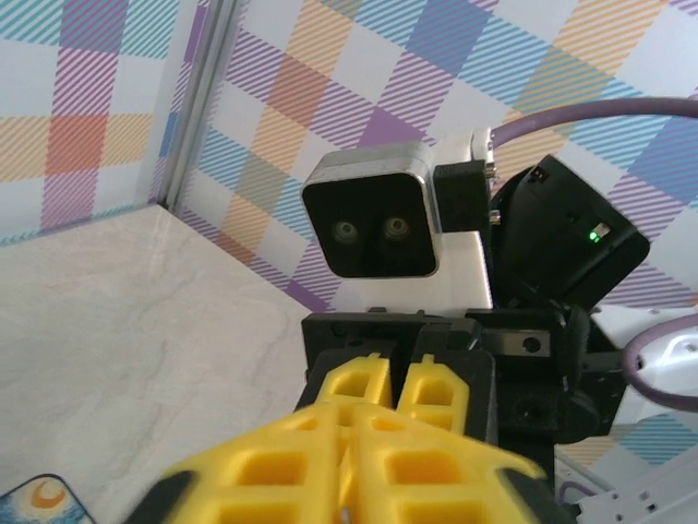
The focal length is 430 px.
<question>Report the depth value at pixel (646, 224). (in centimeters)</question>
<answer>58.2 cm.</answer>
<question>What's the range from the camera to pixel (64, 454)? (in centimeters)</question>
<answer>39.5 cm.</answer>
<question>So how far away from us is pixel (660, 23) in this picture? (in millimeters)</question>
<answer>512 mm.</answer>
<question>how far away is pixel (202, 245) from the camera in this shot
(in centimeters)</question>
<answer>75.9 cm.</answer>
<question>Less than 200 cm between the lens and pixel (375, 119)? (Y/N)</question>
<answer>Y.</answer>
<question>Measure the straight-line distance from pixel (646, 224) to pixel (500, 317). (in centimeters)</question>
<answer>55.8 cm.</answer>
